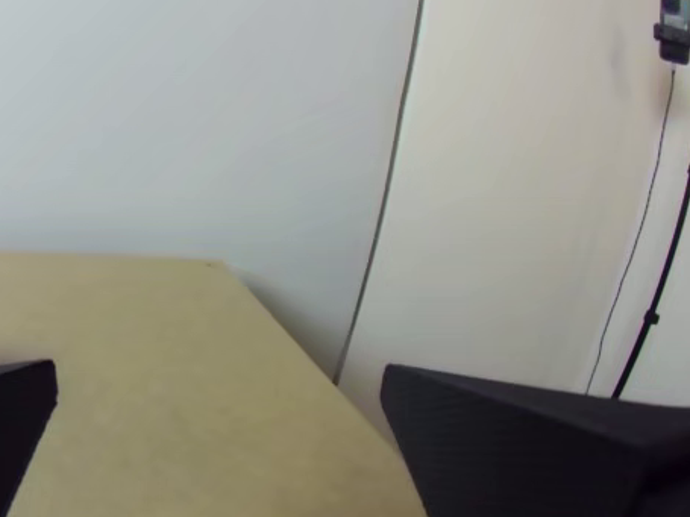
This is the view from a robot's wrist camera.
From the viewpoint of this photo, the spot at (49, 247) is 51.9 cm away.
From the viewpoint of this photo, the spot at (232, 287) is 52.2 cm away.
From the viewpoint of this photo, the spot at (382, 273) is 81.6 cm away.
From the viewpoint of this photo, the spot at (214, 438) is 29.6 cm away.
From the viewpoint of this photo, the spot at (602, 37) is 93.0 cm away.
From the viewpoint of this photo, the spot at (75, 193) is 51.8 cm away.
